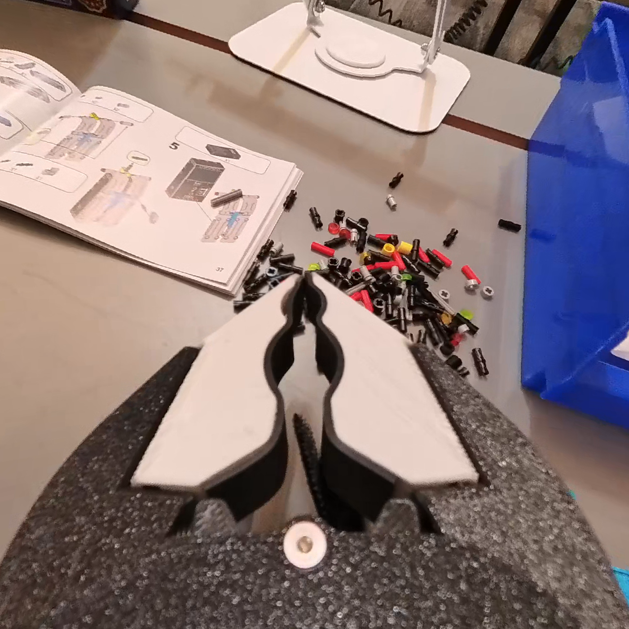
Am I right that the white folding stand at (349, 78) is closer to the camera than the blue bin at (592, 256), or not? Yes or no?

no

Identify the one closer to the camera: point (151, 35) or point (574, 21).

Point (151, 35) is nearer the lens.

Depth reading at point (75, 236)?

214 millimeters from the camera.

